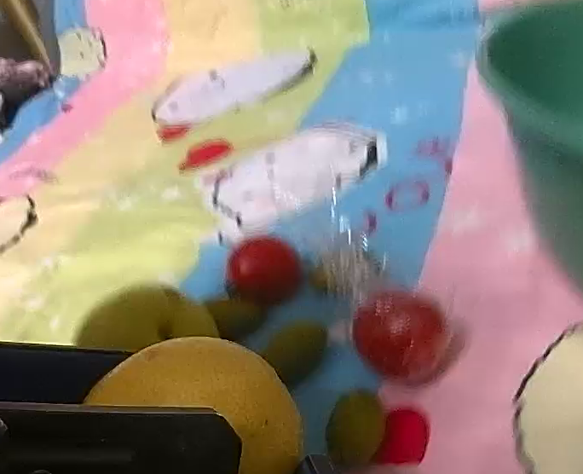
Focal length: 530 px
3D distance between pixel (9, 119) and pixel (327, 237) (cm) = 68
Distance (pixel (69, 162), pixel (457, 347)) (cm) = 41
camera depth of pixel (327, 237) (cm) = 26
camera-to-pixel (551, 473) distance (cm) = 13
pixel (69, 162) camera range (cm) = 47
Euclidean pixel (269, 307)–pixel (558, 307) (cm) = 12
